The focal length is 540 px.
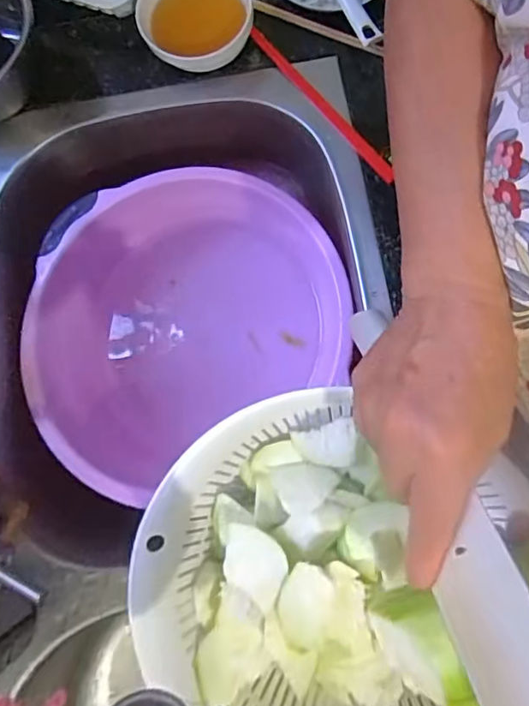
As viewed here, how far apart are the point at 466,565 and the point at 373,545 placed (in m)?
0.13

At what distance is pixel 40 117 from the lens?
1.821ft

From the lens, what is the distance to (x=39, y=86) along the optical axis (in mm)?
540

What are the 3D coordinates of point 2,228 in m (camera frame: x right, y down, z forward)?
(-0.267, -0.135, 0.565)

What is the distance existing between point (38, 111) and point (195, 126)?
0.542ft

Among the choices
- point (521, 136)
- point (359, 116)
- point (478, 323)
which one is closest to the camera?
point (521, 136)

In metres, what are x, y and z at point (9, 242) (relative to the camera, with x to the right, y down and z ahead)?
(-0.262, -0.121, 0.574)

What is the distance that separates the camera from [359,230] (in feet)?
1.66

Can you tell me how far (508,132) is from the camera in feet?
0.80

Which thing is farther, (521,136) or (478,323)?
(478,323)

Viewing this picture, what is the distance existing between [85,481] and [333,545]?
25.3cm

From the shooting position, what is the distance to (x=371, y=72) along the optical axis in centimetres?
51.1

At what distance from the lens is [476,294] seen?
0.916 feet

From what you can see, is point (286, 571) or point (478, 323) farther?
point (286, 571)

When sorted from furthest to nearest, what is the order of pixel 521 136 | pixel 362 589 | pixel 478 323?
1. pixel 362 589
2. pixel 478 323
3. pixel 521 136

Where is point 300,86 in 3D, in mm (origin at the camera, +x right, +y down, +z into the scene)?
(35, -278, 515)

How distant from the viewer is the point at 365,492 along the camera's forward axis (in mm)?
440

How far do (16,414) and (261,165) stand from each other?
1.204 feet

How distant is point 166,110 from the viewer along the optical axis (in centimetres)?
53.3

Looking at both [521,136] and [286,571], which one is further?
[286,571]

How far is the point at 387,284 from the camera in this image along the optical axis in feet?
1.63

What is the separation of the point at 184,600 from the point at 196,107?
424mm

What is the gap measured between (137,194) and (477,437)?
0.44 m
